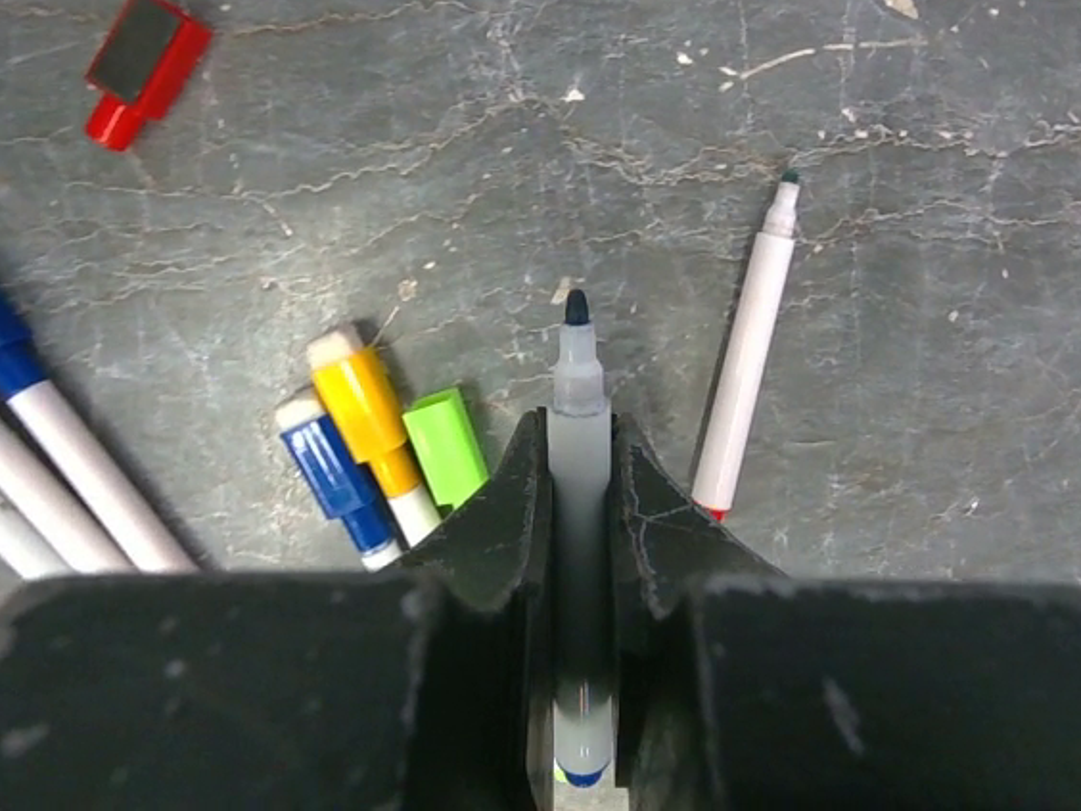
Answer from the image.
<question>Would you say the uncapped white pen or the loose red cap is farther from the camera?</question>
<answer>the loose red cap</answer>
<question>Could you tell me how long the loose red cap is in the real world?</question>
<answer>approximately 3.5cm</answer>
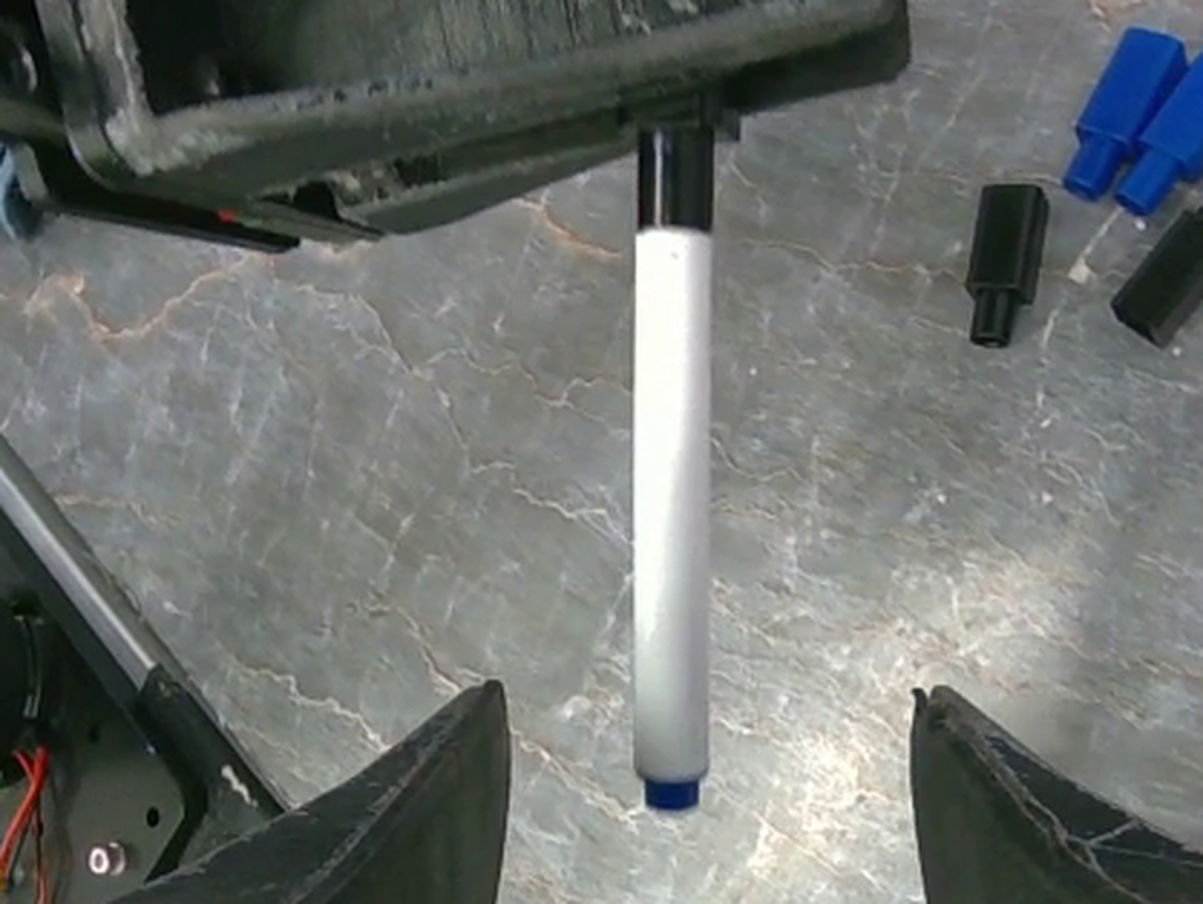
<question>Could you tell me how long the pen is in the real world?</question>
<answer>approximately 8.1cm</answer>
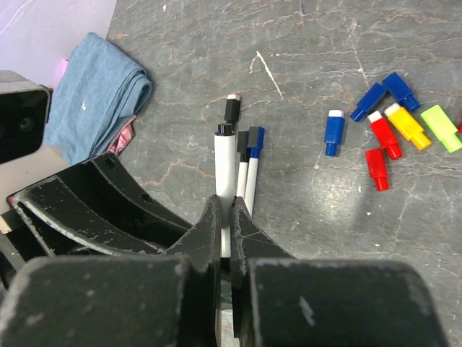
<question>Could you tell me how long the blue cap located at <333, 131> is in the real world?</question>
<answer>approximately 4.1cm</answer>
